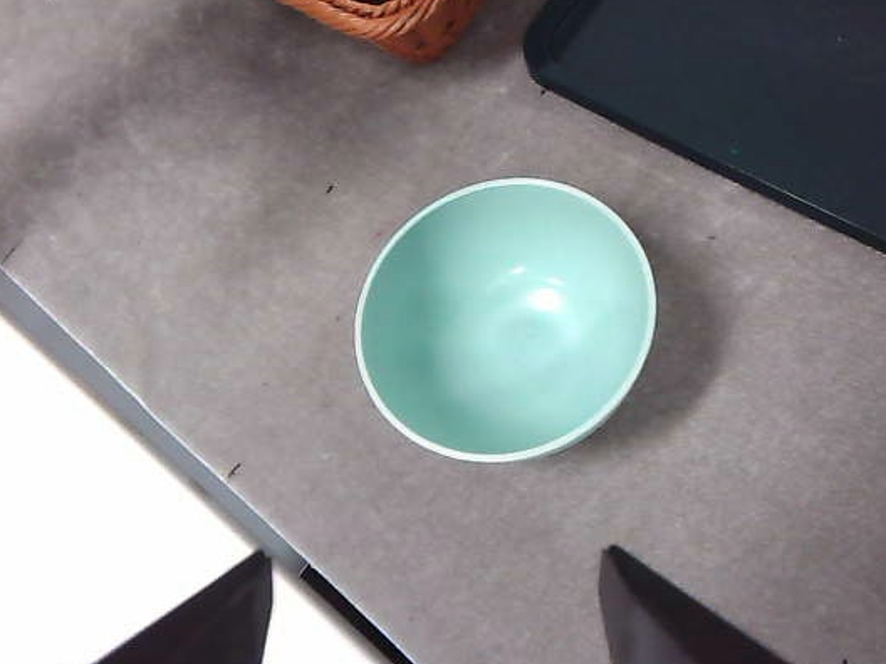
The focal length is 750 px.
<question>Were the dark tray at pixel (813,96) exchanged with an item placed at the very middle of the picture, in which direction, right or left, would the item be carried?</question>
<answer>Right</answer>
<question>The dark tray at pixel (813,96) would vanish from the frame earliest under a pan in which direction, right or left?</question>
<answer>Left</answer>
